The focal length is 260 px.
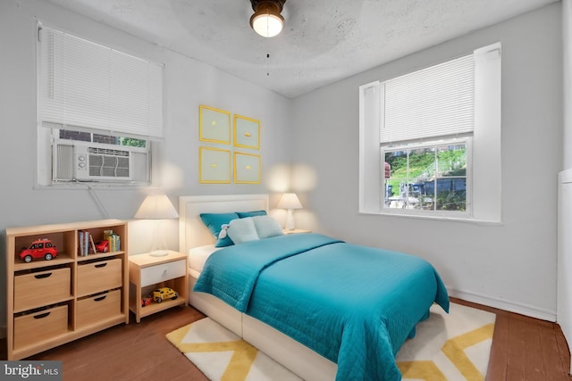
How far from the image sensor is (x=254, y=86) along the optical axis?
388 centimetres

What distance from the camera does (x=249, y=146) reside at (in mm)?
3803

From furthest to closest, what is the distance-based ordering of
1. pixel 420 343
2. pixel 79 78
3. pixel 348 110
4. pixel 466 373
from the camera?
pixel 348 110 > pixel 79 78 > pixel 420 343 > pixel 466 373

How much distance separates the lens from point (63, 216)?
2.26 meters

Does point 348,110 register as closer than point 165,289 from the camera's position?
No

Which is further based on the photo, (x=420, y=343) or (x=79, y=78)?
(x=79, y=78)

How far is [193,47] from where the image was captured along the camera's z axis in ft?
9.53

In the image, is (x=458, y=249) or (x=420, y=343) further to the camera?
(x=458, y=249)

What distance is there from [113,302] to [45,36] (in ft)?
7.62

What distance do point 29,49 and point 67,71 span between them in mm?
260

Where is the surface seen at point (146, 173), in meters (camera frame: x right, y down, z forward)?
(-1.51, -0.18, 2.82)

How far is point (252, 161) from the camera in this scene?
12.6ft

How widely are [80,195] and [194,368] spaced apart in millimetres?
1785

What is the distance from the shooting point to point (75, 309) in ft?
6.61

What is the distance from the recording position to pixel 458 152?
290 centimetres

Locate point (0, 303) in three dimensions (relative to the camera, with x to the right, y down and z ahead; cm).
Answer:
(-218, 87, 199)

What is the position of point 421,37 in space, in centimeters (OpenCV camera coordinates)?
(142, -160, 274)

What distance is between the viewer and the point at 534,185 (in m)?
2.36

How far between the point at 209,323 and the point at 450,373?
184 cm

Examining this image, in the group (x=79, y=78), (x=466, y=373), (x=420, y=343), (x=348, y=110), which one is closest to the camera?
(x=466, y=373)

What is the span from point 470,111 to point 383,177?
117cm

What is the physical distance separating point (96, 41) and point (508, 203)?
13.8ft

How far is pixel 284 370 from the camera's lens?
5.58 feet
